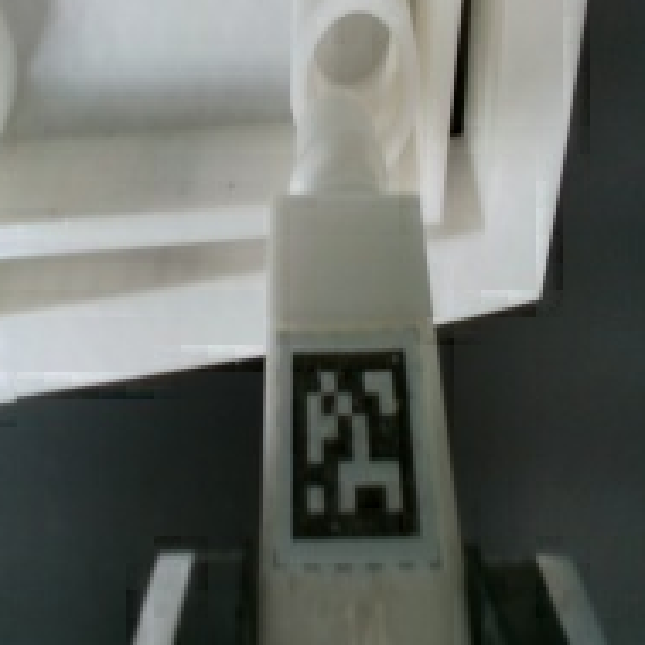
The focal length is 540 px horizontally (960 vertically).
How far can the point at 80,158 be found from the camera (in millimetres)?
167

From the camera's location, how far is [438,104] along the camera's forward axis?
0.143m

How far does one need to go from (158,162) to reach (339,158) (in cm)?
8.6

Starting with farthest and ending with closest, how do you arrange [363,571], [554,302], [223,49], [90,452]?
1. [90,452]
2. [554,302]
3. [223,49]
4. [363,571]

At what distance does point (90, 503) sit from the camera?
250mm

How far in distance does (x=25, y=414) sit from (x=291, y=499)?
0.630 feet

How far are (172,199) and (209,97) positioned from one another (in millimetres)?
23

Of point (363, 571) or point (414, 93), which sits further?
point (414, 93)

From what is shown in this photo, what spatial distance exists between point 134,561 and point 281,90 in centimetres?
16.8

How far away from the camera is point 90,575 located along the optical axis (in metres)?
0.273

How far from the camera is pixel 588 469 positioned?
0.842ft

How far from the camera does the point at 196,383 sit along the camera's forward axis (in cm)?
22.2

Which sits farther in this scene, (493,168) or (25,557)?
(25,557)

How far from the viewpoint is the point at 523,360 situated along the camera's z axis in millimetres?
225

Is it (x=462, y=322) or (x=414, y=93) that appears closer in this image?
(x=414, y=93)

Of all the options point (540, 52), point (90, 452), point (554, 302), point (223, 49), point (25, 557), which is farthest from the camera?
point (25, 557)

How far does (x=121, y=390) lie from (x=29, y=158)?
2.83 inches

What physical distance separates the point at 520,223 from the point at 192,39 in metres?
0.102

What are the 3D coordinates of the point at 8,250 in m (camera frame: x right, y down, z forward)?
(-0.090, -0.012, 0.155)

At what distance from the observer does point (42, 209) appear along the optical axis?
0.156 meters

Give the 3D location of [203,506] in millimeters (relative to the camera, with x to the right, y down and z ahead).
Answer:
(-56, 49, 255)

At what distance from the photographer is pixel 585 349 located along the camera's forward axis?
0.224 metres

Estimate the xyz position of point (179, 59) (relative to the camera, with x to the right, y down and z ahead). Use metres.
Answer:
(-0.043, -0.045, 0.163)
